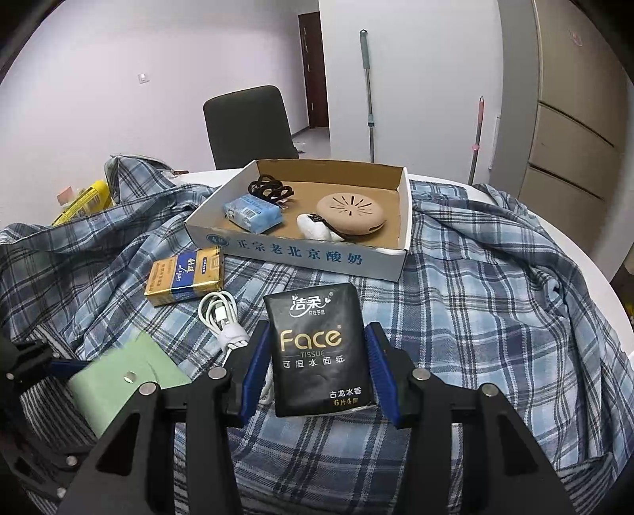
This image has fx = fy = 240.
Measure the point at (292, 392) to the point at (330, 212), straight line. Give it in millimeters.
Approximately 200 millimeters.
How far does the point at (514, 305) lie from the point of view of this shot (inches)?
Approximately 7.1 inches.
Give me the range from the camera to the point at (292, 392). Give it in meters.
Approximately 0.102 meters.
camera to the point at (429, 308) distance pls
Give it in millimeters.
Approximately 189 millimeters.
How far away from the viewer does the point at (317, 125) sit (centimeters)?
Approximately 370.9 centimeters.
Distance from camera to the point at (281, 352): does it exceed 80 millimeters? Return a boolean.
True
